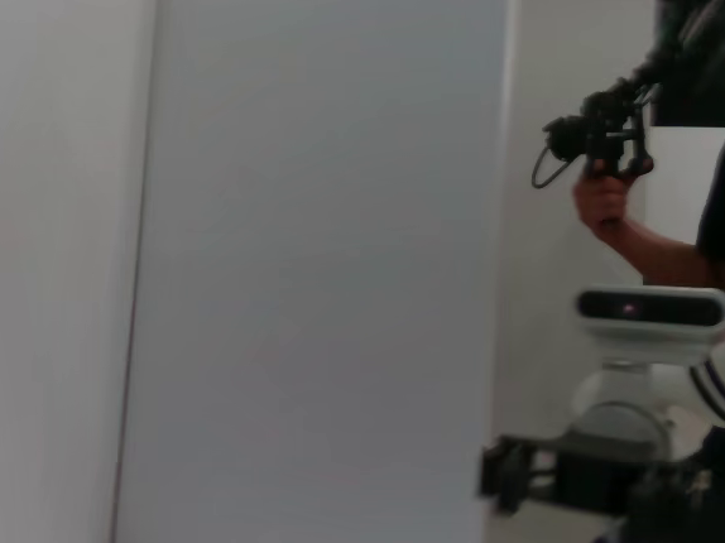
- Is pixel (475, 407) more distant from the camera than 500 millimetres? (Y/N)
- Y
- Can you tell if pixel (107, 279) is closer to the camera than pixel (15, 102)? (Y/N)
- N
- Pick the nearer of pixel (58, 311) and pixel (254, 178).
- Pixel (58, 311) is closer to the camera.
